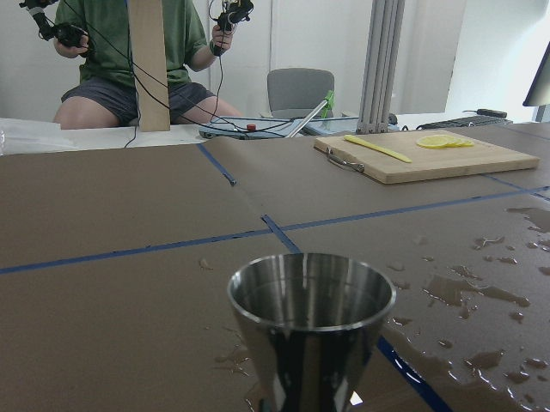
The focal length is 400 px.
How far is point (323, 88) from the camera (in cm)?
252.6
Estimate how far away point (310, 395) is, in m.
0.169
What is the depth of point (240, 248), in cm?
40.6
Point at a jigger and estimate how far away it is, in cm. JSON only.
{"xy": [302, 355], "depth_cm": 16.1}
